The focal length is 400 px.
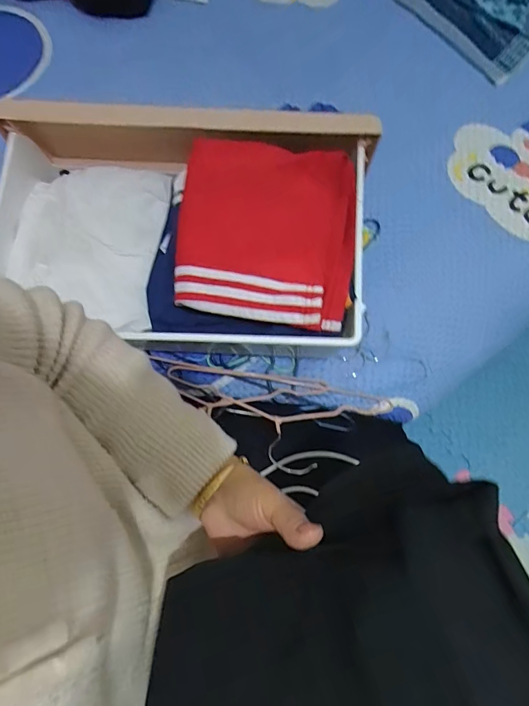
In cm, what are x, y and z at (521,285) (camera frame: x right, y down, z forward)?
(38.0, -10.0, 59.8)

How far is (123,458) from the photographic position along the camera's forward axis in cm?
31.3

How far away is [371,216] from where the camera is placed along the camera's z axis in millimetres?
597

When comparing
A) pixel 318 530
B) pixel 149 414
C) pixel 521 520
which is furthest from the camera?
pixel 521 520

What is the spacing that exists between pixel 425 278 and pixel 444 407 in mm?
490

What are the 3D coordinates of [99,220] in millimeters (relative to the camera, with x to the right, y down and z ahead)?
(-215, -173, 528)

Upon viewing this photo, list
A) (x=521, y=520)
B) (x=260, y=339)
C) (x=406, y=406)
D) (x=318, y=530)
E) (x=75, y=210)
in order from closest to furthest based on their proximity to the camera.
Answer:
(x=318, y=530)
(x=260, y=339)
(x=75, y=210)
(x=406, y=406)
(x=521, y=520)

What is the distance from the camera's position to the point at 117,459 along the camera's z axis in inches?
12.32

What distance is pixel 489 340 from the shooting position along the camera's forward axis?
59.8 centimetres

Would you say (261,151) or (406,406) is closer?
(261,151)

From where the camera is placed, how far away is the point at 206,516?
31.8 cm

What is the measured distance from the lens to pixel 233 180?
471mm

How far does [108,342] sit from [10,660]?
0.746 feet

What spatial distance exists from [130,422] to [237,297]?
18.4cm

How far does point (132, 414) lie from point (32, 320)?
0.099m

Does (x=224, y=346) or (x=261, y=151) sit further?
(x=224, y=346)

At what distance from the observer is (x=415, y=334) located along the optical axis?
56.8 cm

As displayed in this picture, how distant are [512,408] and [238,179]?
0.889 metres

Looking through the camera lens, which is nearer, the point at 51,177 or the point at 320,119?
the point at 320,119

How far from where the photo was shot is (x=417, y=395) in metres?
0.578

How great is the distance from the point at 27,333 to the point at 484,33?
83.4 cm

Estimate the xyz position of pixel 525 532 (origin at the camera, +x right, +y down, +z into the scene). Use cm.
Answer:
(61.2, 42.1, 95.0)

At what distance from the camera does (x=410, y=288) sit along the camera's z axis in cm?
58.4
